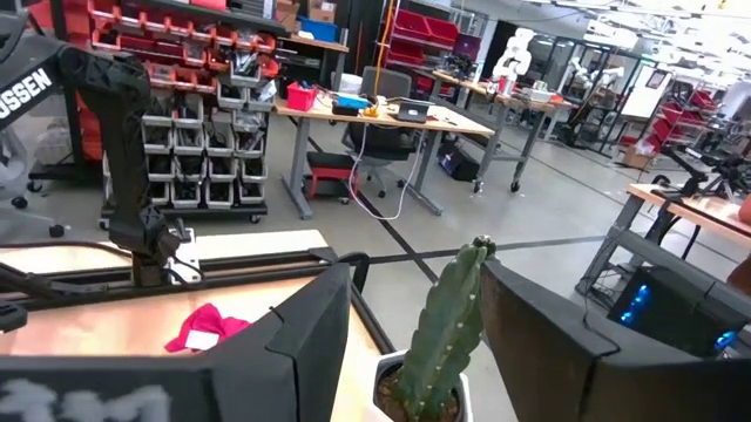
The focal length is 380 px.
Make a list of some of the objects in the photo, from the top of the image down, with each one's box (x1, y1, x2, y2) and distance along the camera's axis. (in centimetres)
1. red storage bin: [393, 9, 431, 41]; 504.7 cm
2. blue storage bin: [298, 16, 338, 42]; 461.7 cm
3. red storage bin: [425, 18, 459, 48]; 520.2 cm
4. white robot: [487, 28, 535, 96]; 341.9 cm
5. red storage bin: [387, 40, 425, 66]; 512.2 cm
6. white robot: [569, 57, 624, 90]; 530.5 cm
7. black office chair: [341, 67, 417, 198]; 312.1 cm
8. red storage bin: [287, 82, 317, 111]; 230.9 cm
9. red storage bin: [691, 90, 717, 109]; 480.9 cm
10. wooden desk: [275, 97, 493, 219]; 297.5 cm
11. cardboard box: [623, 145, 655, 170]; 541.5 cm
12. red step stool: [306, 151, 359, 199]; 284.9 cm
13. wooden desk: [576, 184, 751, 294]; 199.9 cm
14. wooden desk: [0, 230, 380, 422]; 62.9 cm
15. green cactus: [393, 237, 495, 421]; 39.4 cm
16. pink cloth: [164, 304, 251, 353]; 60.0 cm

